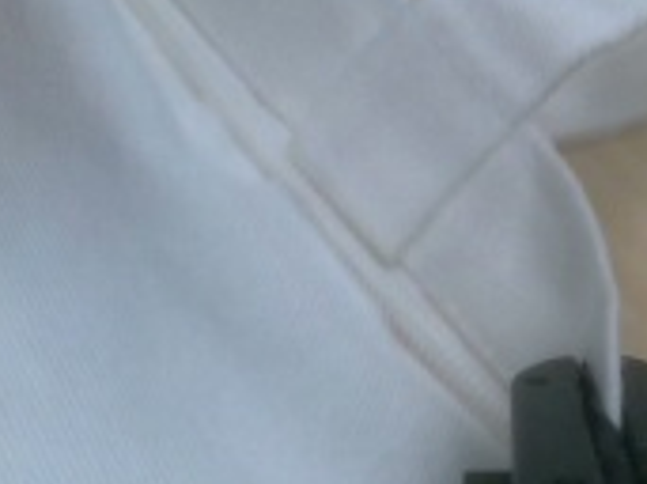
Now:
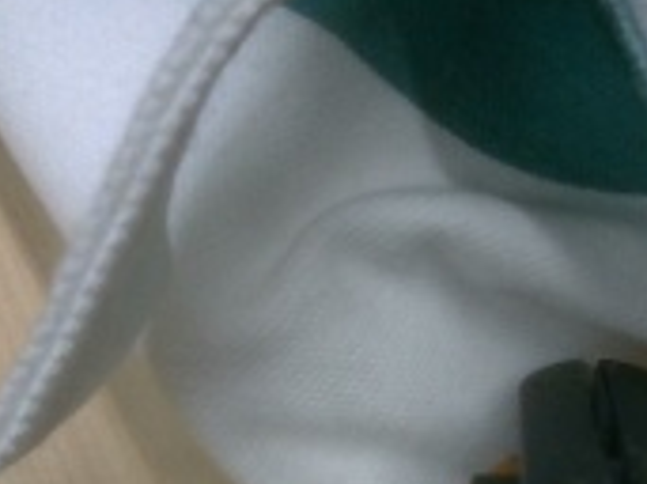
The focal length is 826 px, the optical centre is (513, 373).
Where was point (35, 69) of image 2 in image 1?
out of view
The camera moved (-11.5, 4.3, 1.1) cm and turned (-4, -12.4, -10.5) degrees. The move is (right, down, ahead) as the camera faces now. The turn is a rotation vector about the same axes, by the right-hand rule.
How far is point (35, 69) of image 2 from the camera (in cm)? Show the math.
In image 1: out of view, so can't triangulate
Estimated depth ≈ 11.1 cm
